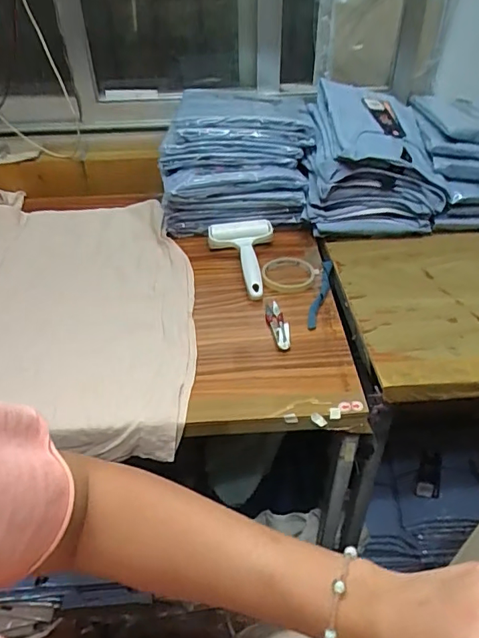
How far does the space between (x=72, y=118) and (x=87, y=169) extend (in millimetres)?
118

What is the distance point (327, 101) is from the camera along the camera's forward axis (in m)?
0.93

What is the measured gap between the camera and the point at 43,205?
106.7cm

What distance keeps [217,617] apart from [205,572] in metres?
1.04

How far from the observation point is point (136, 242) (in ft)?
3.07

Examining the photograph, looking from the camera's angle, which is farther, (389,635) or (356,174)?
(356,174)

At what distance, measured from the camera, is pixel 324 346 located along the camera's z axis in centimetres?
70.6

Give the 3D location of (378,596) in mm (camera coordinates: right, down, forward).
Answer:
(79, 157, 279)

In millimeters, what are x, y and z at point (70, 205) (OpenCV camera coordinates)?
(-368, -247, 1074)

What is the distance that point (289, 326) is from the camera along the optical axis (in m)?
0.73

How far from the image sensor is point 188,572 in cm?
30.5

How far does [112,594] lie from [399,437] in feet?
2.59

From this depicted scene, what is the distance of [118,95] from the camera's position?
1024 millimetres

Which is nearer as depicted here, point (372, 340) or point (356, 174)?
point (372, 340)

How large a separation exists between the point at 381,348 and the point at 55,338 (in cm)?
50.7

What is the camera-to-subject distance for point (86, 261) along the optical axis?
3.050ft

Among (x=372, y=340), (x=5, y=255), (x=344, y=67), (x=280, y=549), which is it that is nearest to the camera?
(x=280, y=549)

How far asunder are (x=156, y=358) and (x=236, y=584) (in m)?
0.43

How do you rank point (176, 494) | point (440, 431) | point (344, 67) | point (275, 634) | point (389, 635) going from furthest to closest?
point (440, 431) > point (344, 67) > point (275, 634) > point (176, 494) > point (389, 635)

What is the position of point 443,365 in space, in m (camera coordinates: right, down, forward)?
(0.265, 0.060, 0.638)

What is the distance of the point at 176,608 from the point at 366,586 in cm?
109.7

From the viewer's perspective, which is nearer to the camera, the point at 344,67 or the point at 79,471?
the point at 79,471

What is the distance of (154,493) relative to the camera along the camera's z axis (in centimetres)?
33.8
